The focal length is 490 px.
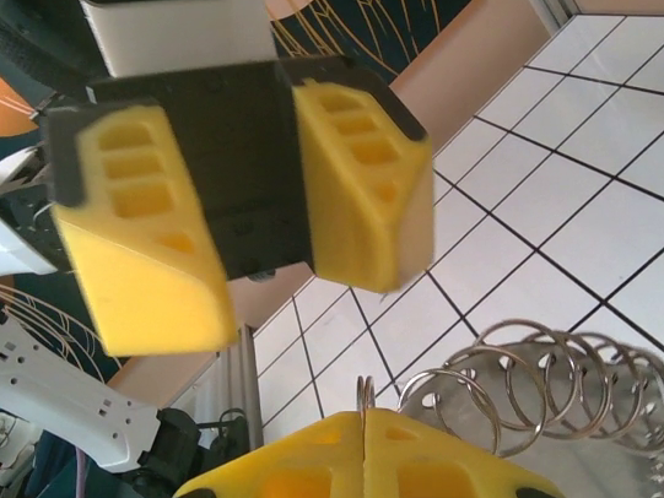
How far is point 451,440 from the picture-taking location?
0.075 meters

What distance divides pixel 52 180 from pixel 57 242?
6.84 inches

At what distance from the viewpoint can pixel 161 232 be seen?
0.293 ft

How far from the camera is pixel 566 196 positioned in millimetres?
488

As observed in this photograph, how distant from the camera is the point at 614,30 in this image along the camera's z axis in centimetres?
59.7

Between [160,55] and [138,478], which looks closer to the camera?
[160,55]

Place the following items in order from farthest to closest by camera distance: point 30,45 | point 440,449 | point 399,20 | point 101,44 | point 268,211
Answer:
point 399,20 → point 30,45 → point 268,211 → point 101,44 → point 440,449

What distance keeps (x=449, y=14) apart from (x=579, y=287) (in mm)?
487

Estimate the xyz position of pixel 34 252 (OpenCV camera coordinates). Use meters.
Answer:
(-0.157, 0.002, 0.261)

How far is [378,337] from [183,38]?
0.476 meters

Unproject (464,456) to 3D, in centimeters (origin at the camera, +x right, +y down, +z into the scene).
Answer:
(2.0, 3.1, 7.0)

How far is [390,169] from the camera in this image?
0.348ft

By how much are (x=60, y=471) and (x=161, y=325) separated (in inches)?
37.63

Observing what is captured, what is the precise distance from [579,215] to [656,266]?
0.102 meters

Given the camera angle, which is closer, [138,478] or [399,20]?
[138,478]

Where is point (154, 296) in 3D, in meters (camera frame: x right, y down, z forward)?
(-0.032, 0.009, 0.089)

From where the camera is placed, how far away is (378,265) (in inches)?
3.94

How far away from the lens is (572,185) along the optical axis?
0.491 metres

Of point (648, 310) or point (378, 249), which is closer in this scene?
point (378, 249)

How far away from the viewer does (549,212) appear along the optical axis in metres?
0.493

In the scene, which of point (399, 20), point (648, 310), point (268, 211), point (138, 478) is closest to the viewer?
point (268, 211)

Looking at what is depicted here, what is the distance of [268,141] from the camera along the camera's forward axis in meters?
0.154

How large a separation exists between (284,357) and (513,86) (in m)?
0.515
